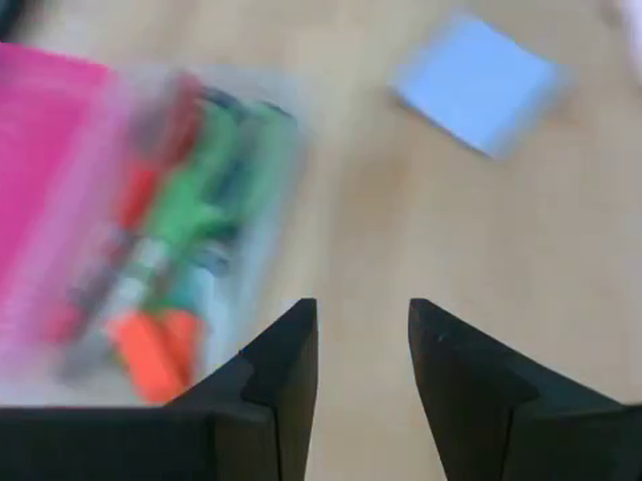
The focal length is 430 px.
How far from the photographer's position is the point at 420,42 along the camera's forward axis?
0.976ft

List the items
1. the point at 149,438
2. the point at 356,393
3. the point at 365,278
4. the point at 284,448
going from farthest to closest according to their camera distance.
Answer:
the point at 365,278
the point at 356,393
the point at 284,448
the point at 149,438

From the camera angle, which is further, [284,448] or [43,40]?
[43,40]

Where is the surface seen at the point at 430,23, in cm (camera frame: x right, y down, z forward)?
(7.6, -15.2, 30.2)

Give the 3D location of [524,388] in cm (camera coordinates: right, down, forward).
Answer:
(3.0, 2.1, 6.2)

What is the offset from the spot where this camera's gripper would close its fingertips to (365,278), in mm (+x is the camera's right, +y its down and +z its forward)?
(14, 1, 133)

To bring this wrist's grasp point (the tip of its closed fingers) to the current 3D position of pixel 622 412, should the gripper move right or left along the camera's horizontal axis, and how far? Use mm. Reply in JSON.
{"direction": "right", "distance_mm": 17}

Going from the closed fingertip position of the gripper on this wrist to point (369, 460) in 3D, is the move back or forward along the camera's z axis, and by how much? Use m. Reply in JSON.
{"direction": "forward", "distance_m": 0.099}

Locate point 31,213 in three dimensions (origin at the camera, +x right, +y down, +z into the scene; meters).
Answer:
(-0.196, -0.018, 0.292)

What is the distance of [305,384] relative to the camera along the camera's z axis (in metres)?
0.084

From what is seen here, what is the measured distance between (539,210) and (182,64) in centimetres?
27.1

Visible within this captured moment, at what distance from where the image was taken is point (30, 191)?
0.978 feet

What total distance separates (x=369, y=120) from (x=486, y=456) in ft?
0.793

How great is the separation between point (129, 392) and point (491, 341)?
218 mm

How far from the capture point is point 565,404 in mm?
58

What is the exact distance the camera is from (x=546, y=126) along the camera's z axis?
257 millimetres

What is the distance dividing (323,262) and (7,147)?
0.247m

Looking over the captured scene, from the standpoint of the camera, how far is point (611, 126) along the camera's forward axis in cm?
25.0

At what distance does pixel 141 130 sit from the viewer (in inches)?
11.49

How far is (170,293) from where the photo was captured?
245 mm

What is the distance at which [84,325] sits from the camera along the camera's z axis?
0.251 meters

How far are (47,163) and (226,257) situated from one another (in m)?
0.165

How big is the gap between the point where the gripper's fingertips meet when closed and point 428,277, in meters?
0.136

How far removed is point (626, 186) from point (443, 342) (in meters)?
0.217

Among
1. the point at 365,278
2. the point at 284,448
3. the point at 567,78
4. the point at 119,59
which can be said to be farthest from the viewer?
the point at 119,59

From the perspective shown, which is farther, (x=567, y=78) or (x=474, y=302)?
(x=567, y=78)
